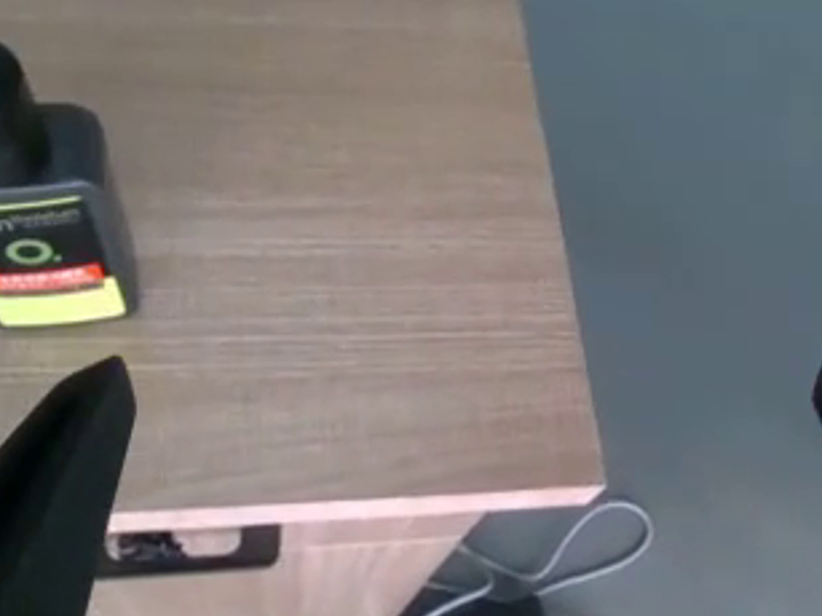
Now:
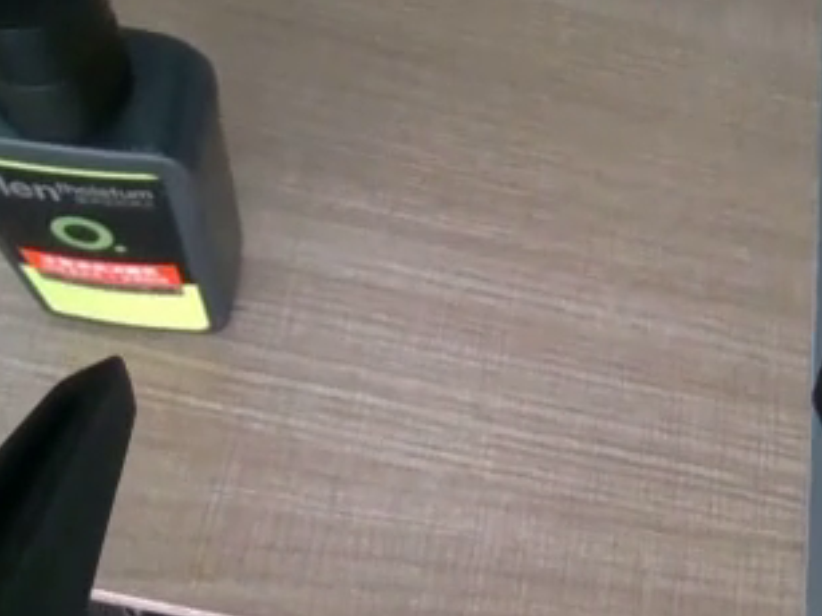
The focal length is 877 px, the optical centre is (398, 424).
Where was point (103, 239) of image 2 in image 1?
[44, 253]
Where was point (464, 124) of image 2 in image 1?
[275, 128]
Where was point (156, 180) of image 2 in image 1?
[80, 200]
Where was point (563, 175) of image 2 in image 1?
[356, 150]
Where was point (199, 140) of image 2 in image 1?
[101, 168]
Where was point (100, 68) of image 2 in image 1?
[30, 131]
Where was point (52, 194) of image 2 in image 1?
[7, 225]
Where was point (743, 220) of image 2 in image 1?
[492, 156]
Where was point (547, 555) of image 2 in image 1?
[409, 415]
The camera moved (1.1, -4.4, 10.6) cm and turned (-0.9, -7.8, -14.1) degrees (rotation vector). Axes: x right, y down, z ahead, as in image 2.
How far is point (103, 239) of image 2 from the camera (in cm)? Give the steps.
Match in image 1: (44, 253)
Lens distortion: small
With the camera's turn undone = (44, 253) rotated by (0.9, 7.8, 14.1) degrees = (225, 182)
Shift in x = 225 − 103 = 122 px
Pixels from centre = 225 − 398 = -173 px
Depth = (focal length × move right − pixels from centre × move ahead) ÷ shift = (877 × 1.1 − (-173) × 10.6) ÷ 122 = (964.7 − (-1833.8)) ÷ 122 = 2798.5 ÷ 122 = 22.9 cm
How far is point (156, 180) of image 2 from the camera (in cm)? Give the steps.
Match in image 1: (80, 200)
Lens distortion: small
With the camera's turn undone = (80, 200) rotated by (0.9, 7.8, 14.1) degrees = (270, 139)
Shift in x = 270 − 156 = 114 px
Pixels from centre = 270 − 398 = -128 px
Depth = (focal length × move right − pixels from centre × move ahead) ÷ shift = (877 × 1.1 − (-128) × 10.6) ÷ 114 = (964.7 − (-1356.8)) ÷ 114 = 2321.5 ÷ 114 = 20.4 cm
